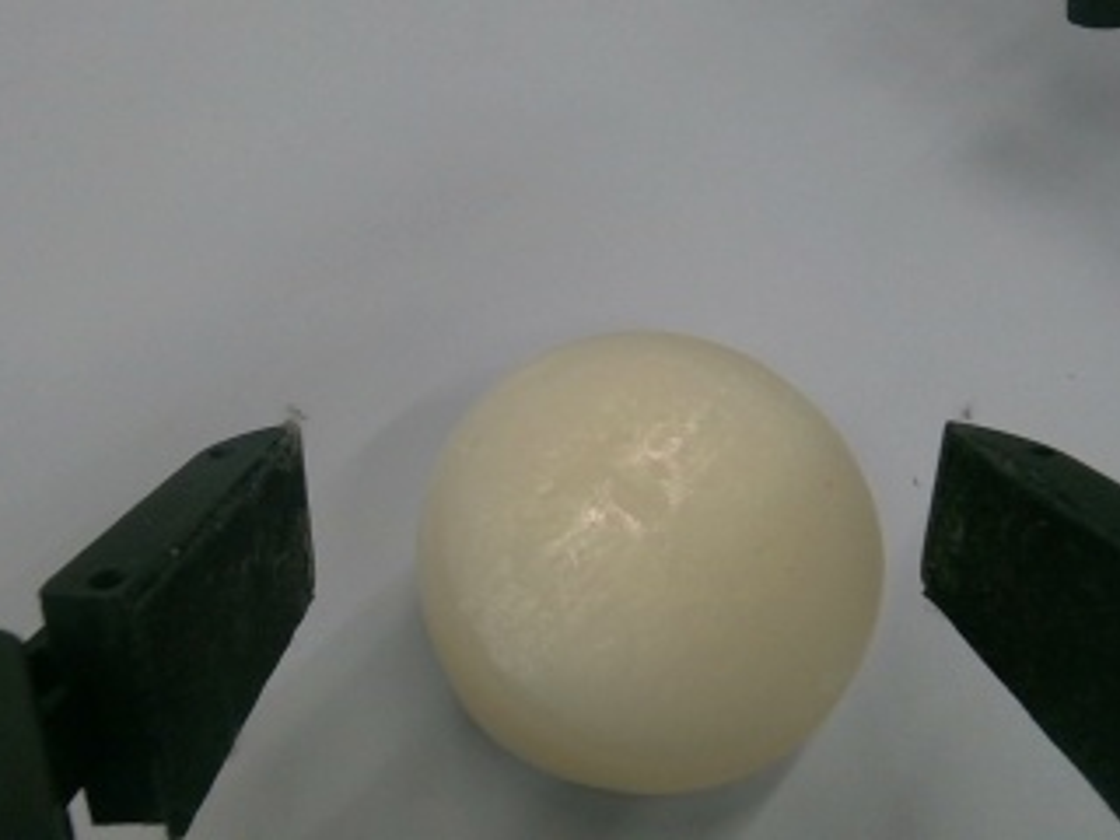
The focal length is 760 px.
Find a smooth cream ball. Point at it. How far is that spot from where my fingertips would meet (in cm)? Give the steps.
Where the fingertips would meet: pixel (604, 470), depth ≈ 11.4 cm
Smooth cream ball: pixel (656, 554), depth ≈ 9.9 cm
Ahead = object depth - fingertip depth = 9.9 - 11.4 = -1.5 cm
Right of the fingertips ≈ 0.6 cm
Down from the fingertips ≈ 1.0 cm
Distance = sqrt(ahead^2 + right^2 + down^2) = sqrt((-1.5)^2 + 0.6^2 + 1.0^2) = 1.9 cm
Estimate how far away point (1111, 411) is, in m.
0.153
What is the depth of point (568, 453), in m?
0.106
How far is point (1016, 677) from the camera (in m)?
0.081
